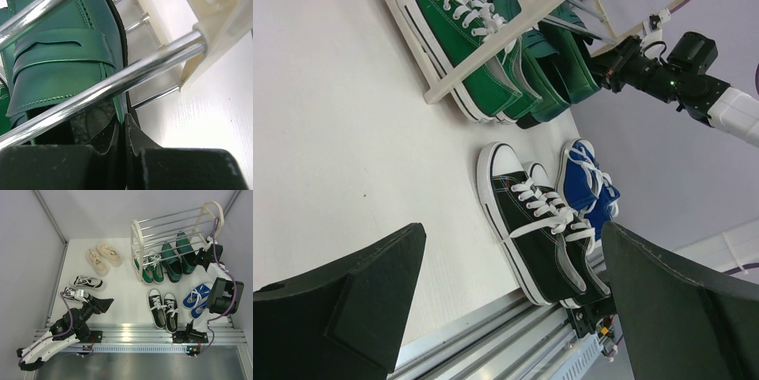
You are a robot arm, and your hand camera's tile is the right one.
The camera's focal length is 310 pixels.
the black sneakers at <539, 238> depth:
17.1 in.
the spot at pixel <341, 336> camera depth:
3.1 in.
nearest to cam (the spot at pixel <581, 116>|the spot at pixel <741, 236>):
The spot at pixel <741, 236>.
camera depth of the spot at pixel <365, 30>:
15.2 in.
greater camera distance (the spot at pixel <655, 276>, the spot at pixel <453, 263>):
The spot at pixel <453, 263>.
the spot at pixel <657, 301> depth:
3.6 in.
